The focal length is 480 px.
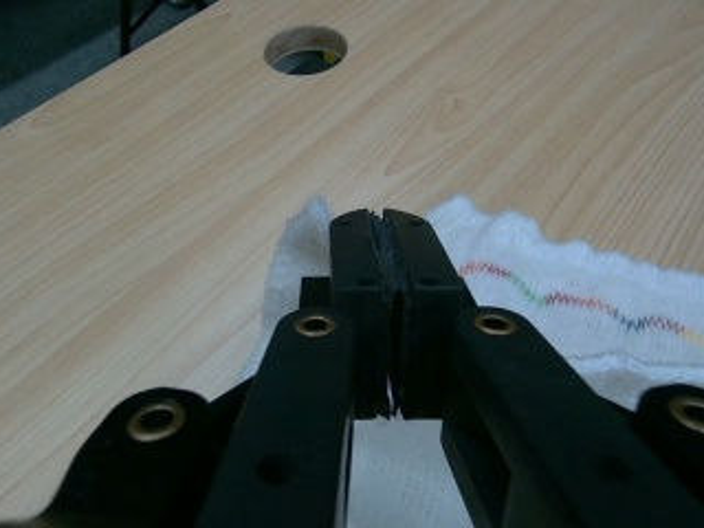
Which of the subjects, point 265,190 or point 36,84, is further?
point 36,84

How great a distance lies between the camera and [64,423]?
0.169 metres

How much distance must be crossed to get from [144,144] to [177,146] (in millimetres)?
18

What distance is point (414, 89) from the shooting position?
26.1cm

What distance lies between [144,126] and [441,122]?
0.515 ft

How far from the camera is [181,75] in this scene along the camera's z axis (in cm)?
27.5

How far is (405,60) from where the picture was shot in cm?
27.5

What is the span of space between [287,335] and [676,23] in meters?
0.331

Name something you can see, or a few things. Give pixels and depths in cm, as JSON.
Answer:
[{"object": "white towel", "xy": [579, 298], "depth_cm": 19.0}]

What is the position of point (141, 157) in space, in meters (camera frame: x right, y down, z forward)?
(-0.107, -0.054, 0.241)

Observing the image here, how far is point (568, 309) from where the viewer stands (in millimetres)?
187

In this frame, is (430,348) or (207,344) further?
(207,344)

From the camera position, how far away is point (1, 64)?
1.395 meters

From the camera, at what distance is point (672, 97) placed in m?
0.250

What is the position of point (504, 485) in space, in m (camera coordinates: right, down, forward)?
(0.022, 0.032, 0.068)

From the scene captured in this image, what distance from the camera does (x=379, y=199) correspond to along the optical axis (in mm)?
220

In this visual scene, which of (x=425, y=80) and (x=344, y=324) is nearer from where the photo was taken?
(x=344, y=324)

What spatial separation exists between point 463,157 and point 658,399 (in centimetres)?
18.4
